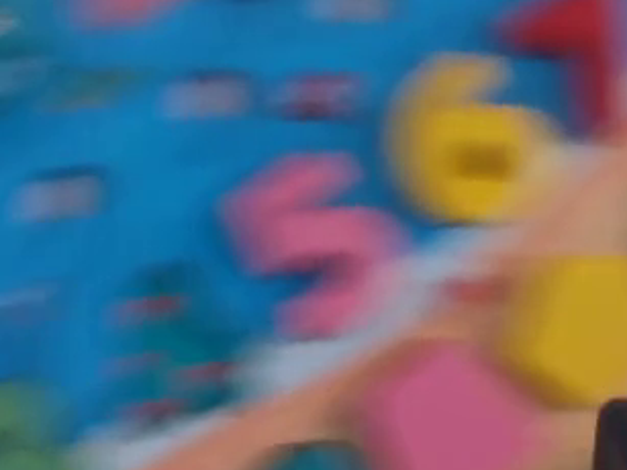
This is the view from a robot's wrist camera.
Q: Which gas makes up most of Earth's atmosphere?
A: Nitrogen makes up most of Earth's atmosphere.
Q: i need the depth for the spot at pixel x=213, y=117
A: It's 31.0 cm away.
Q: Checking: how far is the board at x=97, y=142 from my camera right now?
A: I'd say 30.8 cm.
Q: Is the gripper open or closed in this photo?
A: Can't tell from this view
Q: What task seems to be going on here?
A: Possibly handling a number puzzle
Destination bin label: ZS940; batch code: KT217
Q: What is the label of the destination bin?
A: ZS940
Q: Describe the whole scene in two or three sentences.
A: A blurry close-up shows a blue board with colourful raised numbers, including a pink 5 and a yellow 6, with part of a red number at the upper right. Beside it, on a tan surface, are rounded or hexagon-like pink and yellow shapes. A small dark object pokes in at the lower right edge.
